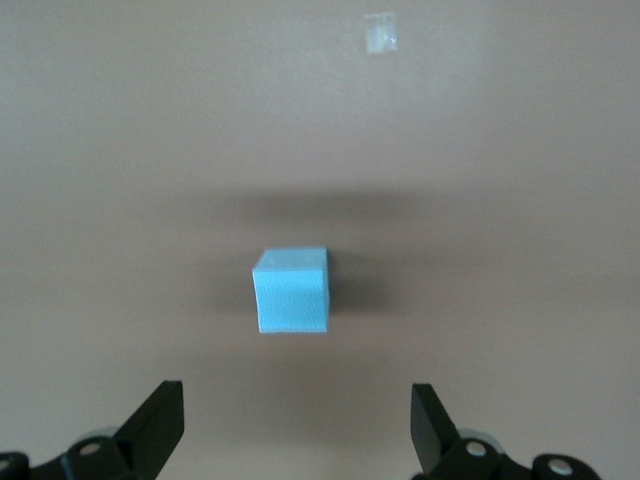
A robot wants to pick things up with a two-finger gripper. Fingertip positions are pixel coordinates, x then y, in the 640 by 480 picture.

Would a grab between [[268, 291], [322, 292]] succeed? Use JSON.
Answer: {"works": false, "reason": "too_narrow"}

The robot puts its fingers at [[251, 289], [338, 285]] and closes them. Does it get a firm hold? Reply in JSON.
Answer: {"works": true}

